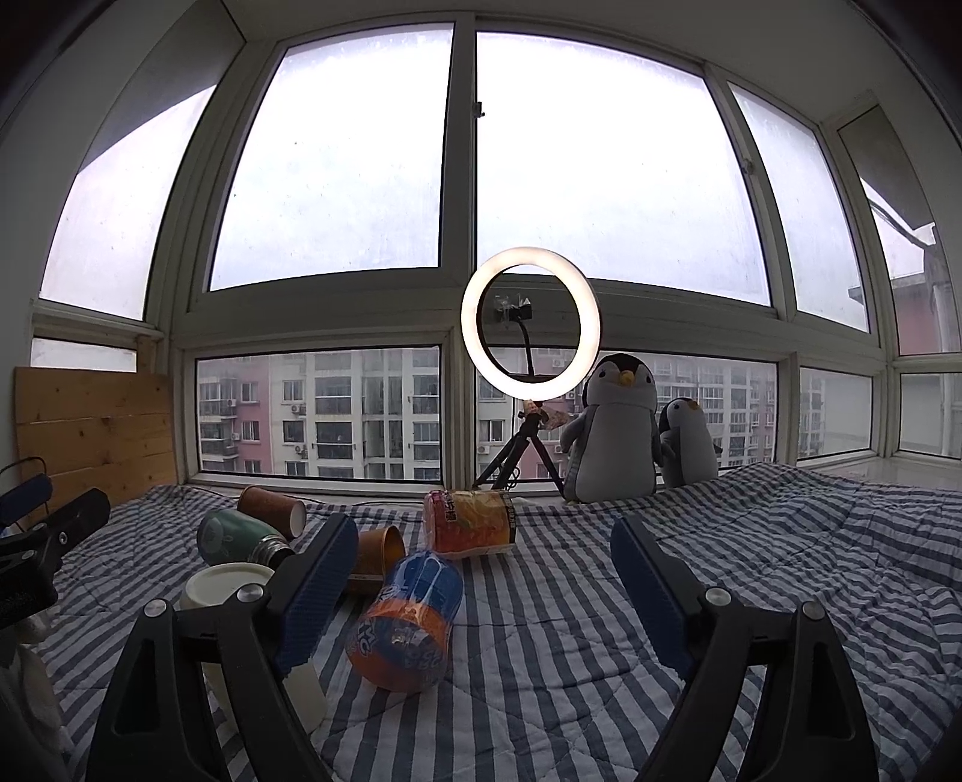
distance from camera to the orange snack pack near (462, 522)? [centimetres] 39.8 centimetres
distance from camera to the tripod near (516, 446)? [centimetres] 63.8 centimetres
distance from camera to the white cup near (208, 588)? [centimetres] 14.8 centimetres
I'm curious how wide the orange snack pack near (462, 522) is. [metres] 0.103 metres
